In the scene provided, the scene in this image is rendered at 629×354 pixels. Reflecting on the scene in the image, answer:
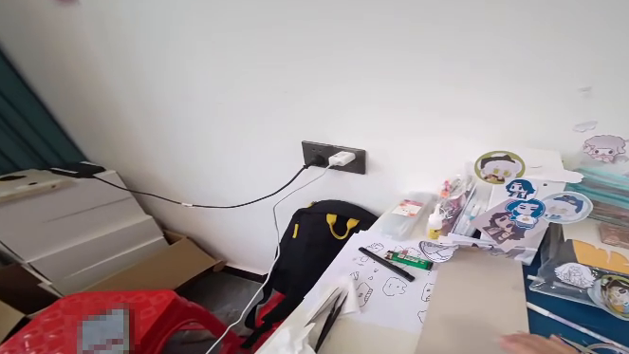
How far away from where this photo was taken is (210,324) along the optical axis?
999 mm

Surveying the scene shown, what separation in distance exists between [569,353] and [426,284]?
0.262 m

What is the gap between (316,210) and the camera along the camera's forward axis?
83.0 cm

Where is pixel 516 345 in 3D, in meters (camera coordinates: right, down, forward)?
(0.152, 0.174, 0.186)

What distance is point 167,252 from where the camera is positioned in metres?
1.569

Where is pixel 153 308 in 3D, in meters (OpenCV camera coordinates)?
(-0.392, 0.452, 0.892)

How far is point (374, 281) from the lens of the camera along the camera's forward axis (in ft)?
1.504

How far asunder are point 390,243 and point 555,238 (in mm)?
295

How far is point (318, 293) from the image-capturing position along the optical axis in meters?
0.444

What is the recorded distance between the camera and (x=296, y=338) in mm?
369

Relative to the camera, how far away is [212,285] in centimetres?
170.9

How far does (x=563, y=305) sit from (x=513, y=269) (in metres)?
0.096

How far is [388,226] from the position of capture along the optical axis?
57.8 centimetres

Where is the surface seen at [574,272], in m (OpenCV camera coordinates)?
(0.359, 0.179, 0.328)

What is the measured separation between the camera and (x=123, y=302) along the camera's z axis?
3.035ft

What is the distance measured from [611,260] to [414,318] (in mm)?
320

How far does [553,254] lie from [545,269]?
0.040 meters
